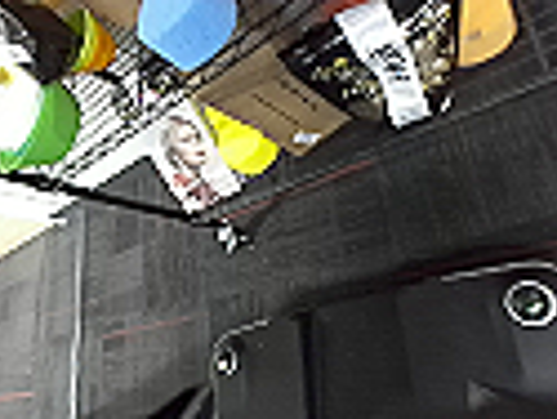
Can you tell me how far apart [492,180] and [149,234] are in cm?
119.2

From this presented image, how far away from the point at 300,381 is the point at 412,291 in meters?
0.244

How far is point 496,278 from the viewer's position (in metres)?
0.510

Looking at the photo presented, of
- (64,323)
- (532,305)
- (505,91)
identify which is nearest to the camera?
(532,305)

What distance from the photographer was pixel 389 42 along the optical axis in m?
0.525

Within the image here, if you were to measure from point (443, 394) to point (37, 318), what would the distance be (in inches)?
80.72

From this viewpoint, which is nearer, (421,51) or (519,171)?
(421,51)

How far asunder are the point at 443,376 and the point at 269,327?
0.322m

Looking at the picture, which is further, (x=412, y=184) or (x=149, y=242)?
(x=149, y=242)

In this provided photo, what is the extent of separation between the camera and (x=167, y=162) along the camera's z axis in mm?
952

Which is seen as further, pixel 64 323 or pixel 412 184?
pixel 64 323

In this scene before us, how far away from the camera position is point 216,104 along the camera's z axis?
0.643 meters

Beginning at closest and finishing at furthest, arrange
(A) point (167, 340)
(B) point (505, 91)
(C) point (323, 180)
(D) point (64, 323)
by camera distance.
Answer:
1. (B) point (505, 91)
2. (C) point (323, 180)
3. (A) point (167, 340)
4. (D) point (64, 323)

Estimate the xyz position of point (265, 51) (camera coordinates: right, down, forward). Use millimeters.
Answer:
(-20, -231, 571)

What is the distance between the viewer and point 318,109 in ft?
2.364

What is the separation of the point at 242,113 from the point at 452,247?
0.512 m

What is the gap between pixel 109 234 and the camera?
170.4 centimetres

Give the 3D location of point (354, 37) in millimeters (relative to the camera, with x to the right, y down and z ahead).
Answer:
(100, -227, 516)

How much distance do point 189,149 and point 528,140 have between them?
0.714m

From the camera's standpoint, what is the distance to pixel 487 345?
49.3 cm

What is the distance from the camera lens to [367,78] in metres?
0.616

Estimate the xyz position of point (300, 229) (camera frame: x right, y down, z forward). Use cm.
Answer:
(6.1, 5.5, 107.1)

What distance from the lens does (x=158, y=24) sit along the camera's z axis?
1.465 ft
